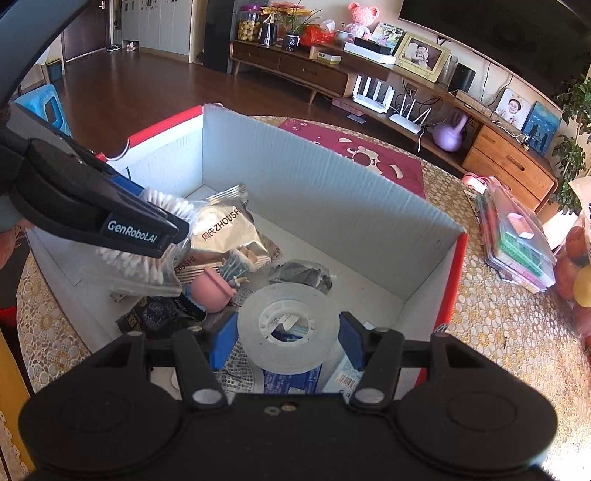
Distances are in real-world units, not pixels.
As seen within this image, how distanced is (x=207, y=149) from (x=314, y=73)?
5.567ft

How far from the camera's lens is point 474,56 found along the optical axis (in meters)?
1.059

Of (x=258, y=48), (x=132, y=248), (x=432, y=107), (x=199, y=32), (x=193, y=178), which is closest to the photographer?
(x=132, y=248)

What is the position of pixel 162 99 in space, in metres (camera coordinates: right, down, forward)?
(-0.920, -1.107, 1.617)

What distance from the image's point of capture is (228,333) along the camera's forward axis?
11.3cm

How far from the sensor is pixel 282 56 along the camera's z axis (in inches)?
63.97

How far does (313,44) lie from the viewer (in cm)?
147.4

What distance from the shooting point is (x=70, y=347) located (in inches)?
7.03

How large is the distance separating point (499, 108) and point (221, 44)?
7.322 ft

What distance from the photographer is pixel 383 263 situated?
25.0 centimetres

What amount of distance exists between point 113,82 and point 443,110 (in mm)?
2837

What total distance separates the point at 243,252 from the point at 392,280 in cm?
14.4

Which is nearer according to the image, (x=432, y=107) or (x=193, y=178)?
(x=193, y=178)

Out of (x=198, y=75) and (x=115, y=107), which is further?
(x=198, y=75)

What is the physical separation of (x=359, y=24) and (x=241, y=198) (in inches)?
75.83

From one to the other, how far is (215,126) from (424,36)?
1.837 m

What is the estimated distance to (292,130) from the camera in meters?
0.426

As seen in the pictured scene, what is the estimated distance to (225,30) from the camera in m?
1.755

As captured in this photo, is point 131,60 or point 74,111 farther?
point 131,60

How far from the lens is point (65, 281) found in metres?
0.215

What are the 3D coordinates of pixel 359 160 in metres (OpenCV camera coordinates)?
(0.105, -0.139, 0.392)

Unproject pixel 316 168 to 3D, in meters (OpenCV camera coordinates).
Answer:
(0.023, -0.073, 0.231)

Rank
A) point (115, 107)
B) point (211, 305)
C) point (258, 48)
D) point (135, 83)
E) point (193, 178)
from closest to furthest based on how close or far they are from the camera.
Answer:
point (211, 305) < point (193, 178) < point (115, 107) < point (258, 48) < point (135, 83)
